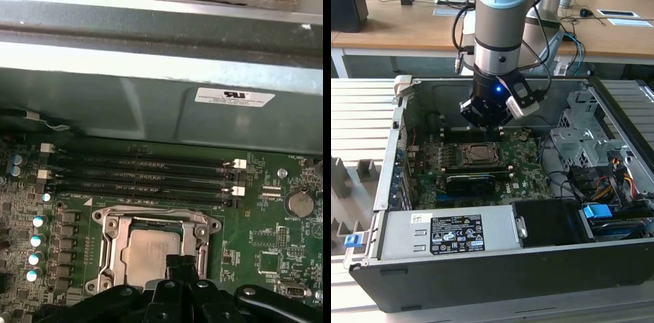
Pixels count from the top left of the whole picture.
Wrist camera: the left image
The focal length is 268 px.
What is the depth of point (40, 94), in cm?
13.9
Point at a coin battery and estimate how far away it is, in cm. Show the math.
Position in the image: (297, 202)
Edge pixels: (284, 203), (314, 203)
Size in pixels = 314 - 284 = 30 px
Actual size ≈ 2.3 cm
Distance = focal length · actual size / size in pixels = 268 · 2.3 / 30 = 20.5 cm
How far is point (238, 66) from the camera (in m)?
0.070
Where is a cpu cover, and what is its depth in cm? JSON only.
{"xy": [112, 238], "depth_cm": 21.0}
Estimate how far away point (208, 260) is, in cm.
21.2
